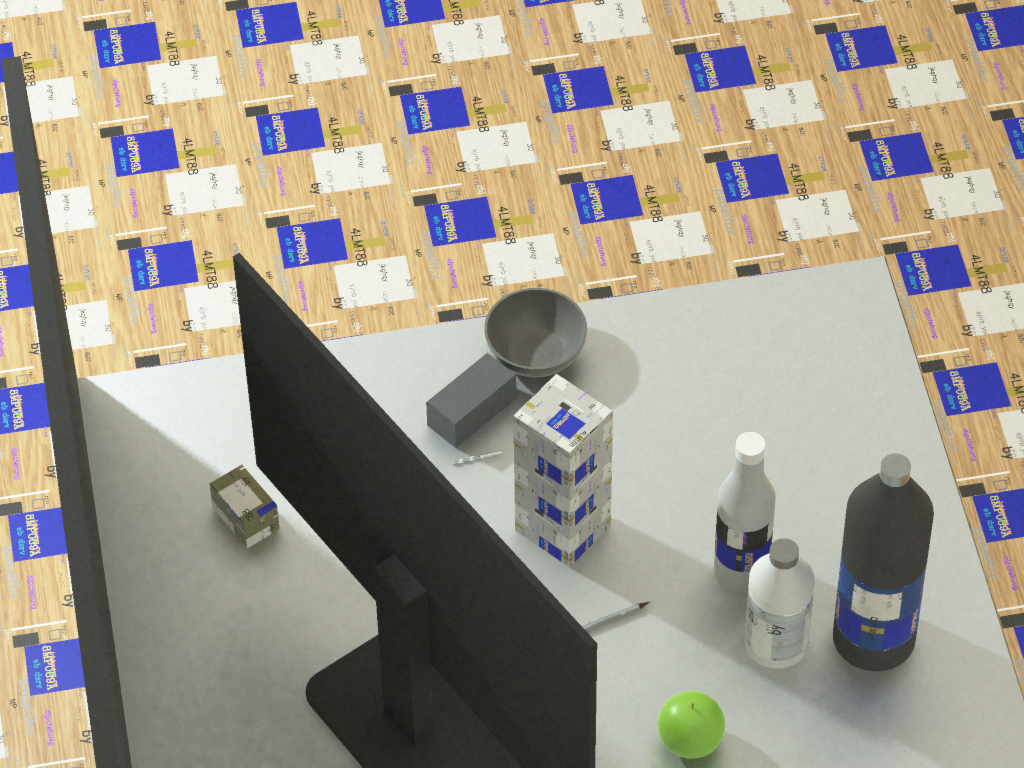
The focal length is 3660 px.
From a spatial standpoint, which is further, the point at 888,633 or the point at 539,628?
the point at 888,633

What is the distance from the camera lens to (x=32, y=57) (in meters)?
5.383

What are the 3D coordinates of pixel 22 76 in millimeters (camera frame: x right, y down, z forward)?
(-490, -308, 3661)

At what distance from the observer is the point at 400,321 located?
16.671 ft

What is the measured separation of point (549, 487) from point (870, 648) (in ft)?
1.230

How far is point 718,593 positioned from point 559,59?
5.337 feet

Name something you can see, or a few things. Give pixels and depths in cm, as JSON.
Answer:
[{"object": "bottle", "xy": [882, 568], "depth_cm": 369.5}, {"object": "box", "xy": [563, 469], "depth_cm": 379.5}]

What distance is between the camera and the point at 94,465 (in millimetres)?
4019

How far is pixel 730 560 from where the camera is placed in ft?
12.687

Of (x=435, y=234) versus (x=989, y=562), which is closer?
(x=989, y=562)

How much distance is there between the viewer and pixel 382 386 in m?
4.080

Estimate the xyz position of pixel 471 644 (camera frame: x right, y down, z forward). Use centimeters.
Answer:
(-3.9, 25.3, 355.4)

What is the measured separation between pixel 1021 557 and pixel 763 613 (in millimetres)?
1134

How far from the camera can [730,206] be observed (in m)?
5.199

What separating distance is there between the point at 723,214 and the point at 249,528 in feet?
4.751

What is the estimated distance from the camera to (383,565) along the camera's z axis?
3598 mm

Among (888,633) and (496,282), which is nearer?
(888,633)

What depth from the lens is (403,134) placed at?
528.6 centimetres
